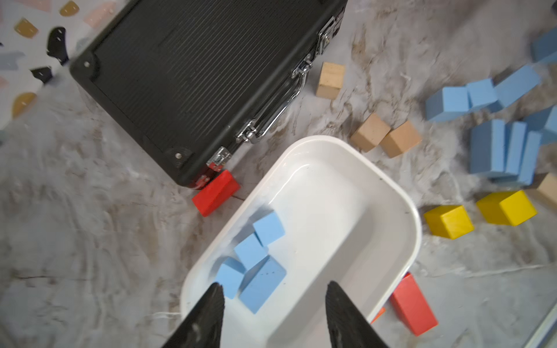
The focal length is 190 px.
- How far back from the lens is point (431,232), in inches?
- About 10.0 inches from the camera.
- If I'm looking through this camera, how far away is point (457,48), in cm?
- Maybe 28.0 centimetres.
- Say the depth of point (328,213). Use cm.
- Point (328,213) sits about 25.8 centimetres away.
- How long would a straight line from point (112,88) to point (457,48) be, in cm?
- About 46.0 centimetres.
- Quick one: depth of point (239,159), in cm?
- Roughly 27.4 centimetres from the viewpoint.
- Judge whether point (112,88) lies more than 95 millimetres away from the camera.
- Yep.
